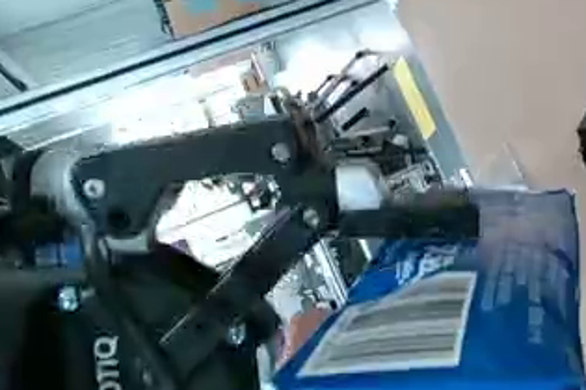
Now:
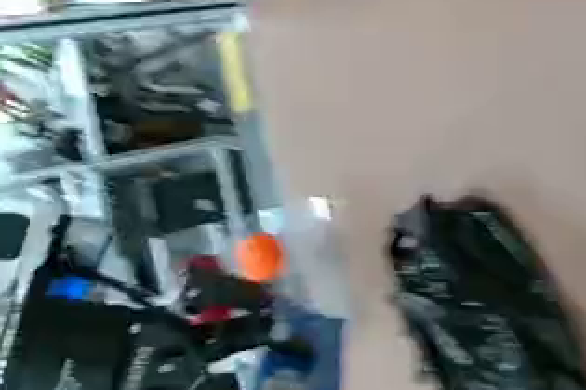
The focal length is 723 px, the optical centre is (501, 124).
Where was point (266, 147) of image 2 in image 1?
[444, 116]
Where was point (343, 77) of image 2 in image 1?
[496, 3]
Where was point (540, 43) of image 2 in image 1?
out of view
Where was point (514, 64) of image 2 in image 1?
out of view
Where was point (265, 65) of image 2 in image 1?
[423, 35]
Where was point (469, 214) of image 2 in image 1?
out of view
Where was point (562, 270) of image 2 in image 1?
out of view
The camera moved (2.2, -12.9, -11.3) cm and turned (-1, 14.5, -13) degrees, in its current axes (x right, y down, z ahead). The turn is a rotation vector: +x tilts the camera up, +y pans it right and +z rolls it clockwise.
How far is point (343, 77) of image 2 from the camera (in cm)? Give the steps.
Same point in image 1: (496, 3)
Lens distortion: small
Without the rotation = (496, 3) rotated by (1, -14.5, 13) degrees = (340, -33)
Disparity in y = -33 - 77 = -110 px
Pixels from centre = -33 - 124 = -157 px
Depth = (focal length * move down - pixels from centre * move ahead) / disparity = (723 * (-12.9) - (-157) * (-11.3)) / (-110) = (-9326.7 - 1774.1) / (-110) = -11100.8 / (-110) = 100.9 cm
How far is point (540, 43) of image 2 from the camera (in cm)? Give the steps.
Same point in image 1: out of view, so can't triangulate
Estimated depth ≈ 65.8 cm
